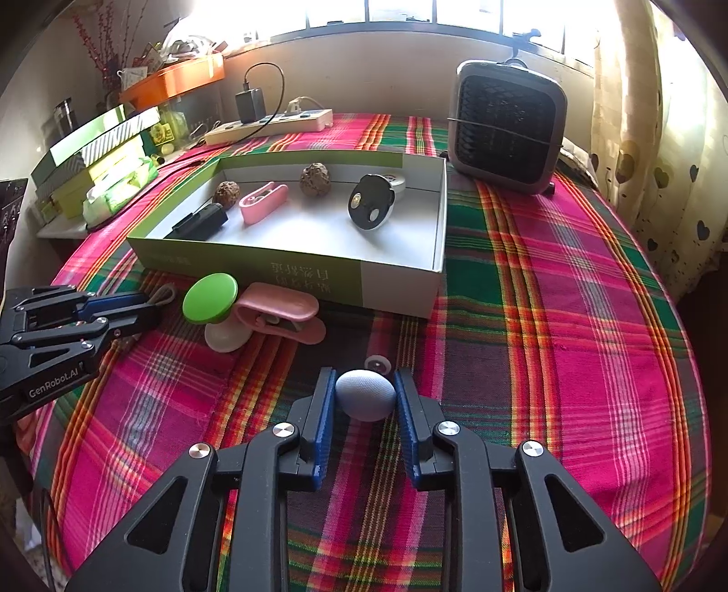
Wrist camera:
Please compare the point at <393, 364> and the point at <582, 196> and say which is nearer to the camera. The point at <393, 364>
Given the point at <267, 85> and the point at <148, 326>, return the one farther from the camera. The point at <267, 85>
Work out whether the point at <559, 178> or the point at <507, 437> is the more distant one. The point at <559, 178>
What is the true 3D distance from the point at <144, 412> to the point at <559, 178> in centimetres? 50.2 cm
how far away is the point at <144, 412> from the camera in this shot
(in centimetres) 11.7 cm
